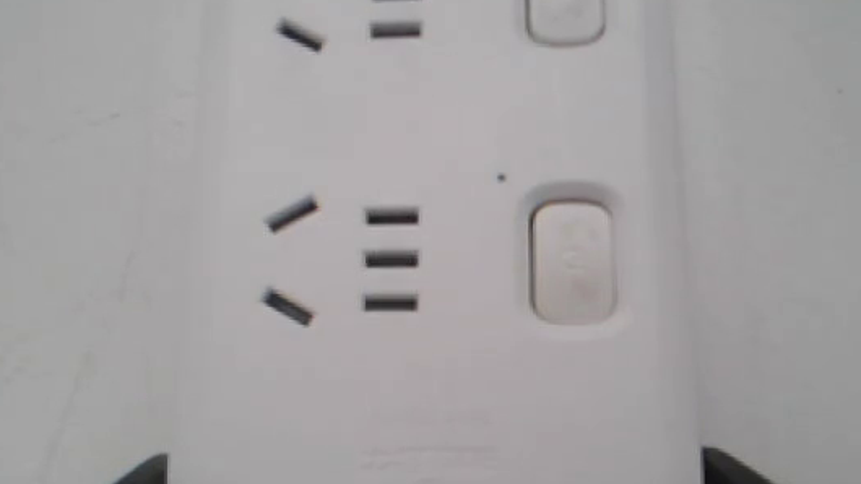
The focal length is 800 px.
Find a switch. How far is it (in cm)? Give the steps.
Location: (571, 233)
Opposite edges: (571, 201), (575, 323)
Size in pixels = sqrt((575 - 571)**2 + (323 - 201)**2) = 122 px
Actual size ~ 1.7 cm
Depth = focal length * actual size / size in pixels = 800 * 1.7 / 122 = 11.1 cm
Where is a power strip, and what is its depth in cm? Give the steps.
Location: (437, 447)
Opposite edges: (190, 311), (683, 311)
Size in pixels = 683 - 190 = 493 px
Actual size ~ 6.8 cm
Depth = focal length * actual size / size in pixels = 800 * 6.8 / 493 = 11.0 cm
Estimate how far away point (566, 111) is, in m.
0.115
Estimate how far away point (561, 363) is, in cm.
10.6
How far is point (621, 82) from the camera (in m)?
0.116
